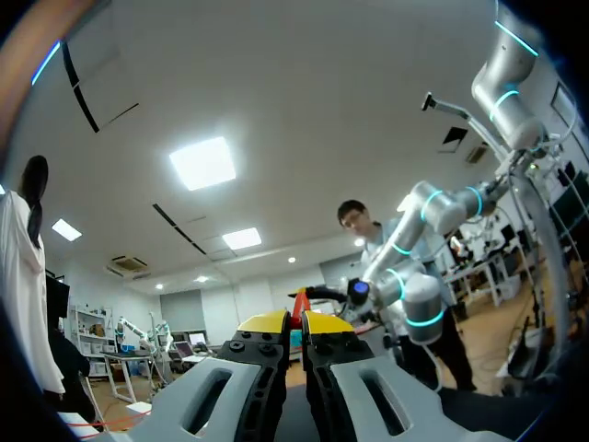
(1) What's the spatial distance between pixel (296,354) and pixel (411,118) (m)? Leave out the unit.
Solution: 2.92
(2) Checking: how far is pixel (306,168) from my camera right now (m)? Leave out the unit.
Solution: 2.32
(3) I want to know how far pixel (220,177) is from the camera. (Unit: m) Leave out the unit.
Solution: 1.95
